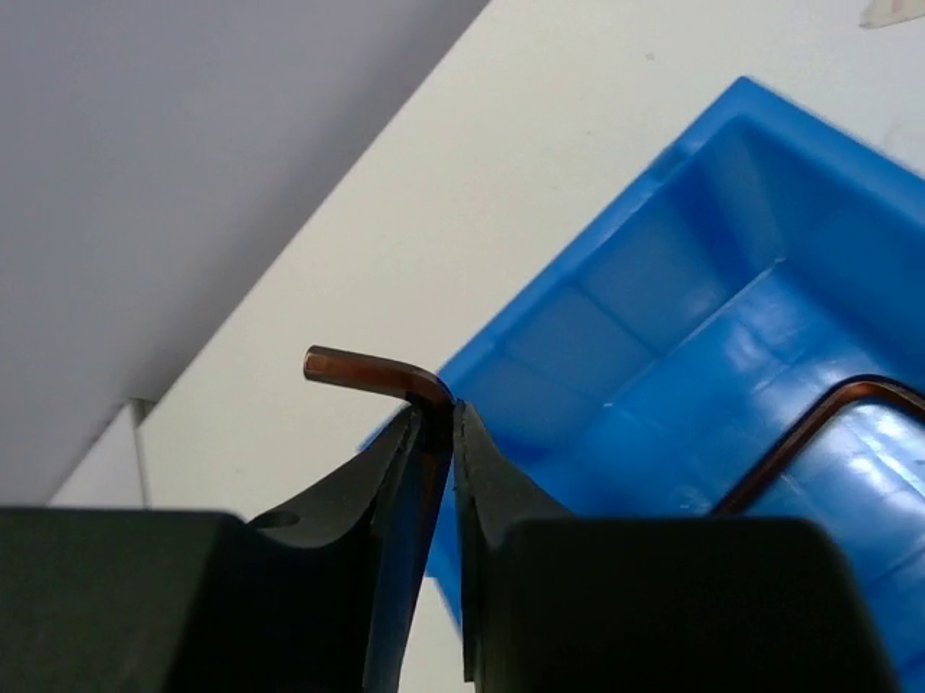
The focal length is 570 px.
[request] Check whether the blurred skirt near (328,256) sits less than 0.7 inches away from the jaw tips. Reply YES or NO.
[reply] Not visible.
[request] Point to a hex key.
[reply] (354,367)
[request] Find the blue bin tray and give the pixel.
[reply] (607,311)
